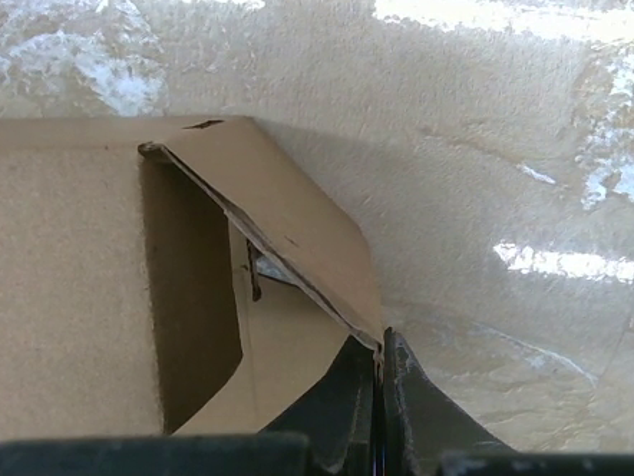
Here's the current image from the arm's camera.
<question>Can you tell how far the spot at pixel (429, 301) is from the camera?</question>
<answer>Close to 18.8cm.</answer>
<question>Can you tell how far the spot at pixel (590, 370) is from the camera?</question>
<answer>Close to 18.4cm.</answer>
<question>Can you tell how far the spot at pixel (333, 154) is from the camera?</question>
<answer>Close to 18.0cm.</answer>
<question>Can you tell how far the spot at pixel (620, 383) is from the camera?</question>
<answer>Close to 18.3cm.</answer>
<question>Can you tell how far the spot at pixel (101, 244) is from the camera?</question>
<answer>Close to 9.3cm.</answer>
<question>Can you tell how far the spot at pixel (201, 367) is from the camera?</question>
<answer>Close to 11.1cm.</answer>
